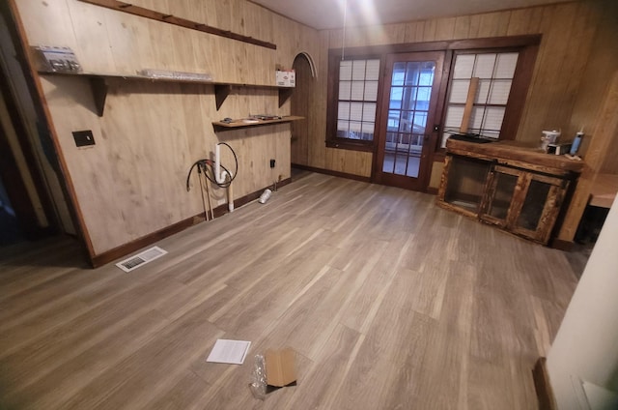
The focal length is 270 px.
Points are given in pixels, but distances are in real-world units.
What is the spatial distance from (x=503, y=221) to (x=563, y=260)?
651 millimetres

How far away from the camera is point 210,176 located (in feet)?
10.3

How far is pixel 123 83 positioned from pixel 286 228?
79.3 inches

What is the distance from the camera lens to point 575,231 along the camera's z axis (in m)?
2.64

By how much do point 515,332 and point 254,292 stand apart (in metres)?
1.80

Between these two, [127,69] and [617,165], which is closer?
[127,69]

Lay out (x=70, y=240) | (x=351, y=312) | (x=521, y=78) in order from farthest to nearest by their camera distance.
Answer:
(x=521, y=78), (x=70, y=240), (x=351, y=312)

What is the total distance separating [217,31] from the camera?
2844 mm

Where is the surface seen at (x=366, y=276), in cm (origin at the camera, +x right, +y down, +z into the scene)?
(49, 61, 227)

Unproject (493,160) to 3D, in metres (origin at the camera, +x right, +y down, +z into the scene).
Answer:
(2.15, -0.52, 3.08)

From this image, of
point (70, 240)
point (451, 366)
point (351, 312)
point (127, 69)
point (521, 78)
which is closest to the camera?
point (451, 366)

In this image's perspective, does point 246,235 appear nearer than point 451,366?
No

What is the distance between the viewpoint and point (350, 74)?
180 inches

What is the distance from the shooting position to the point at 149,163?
2527mm

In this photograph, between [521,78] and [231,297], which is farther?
[521,78]

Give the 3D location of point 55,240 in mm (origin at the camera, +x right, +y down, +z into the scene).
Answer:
(-2580, 359, 2699)

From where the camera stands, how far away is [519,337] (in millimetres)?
1688

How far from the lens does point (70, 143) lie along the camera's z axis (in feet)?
6.54

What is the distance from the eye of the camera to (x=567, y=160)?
2516 millimetres

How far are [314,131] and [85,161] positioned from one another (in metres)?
3.77

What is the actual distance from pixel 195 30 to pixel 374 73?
2.82 meters

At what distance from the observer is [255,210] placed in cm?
358

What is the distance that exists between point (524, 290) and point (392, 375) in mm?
1451
